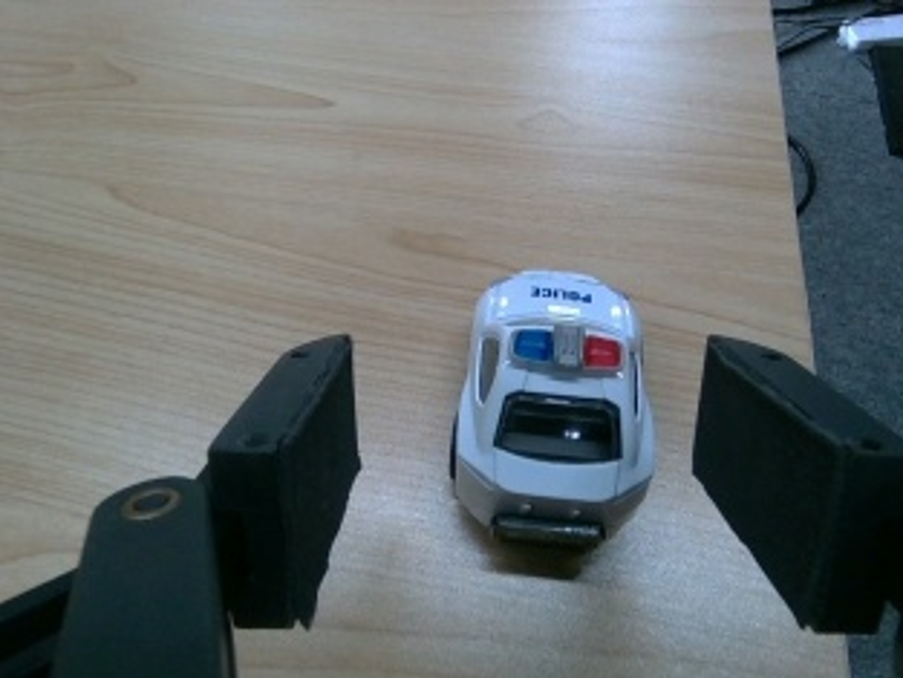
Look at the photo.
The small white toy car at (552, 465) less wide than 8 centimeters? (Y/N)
Y.
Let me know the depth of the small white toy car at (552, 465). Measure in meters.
Roughly 0.119 meters.
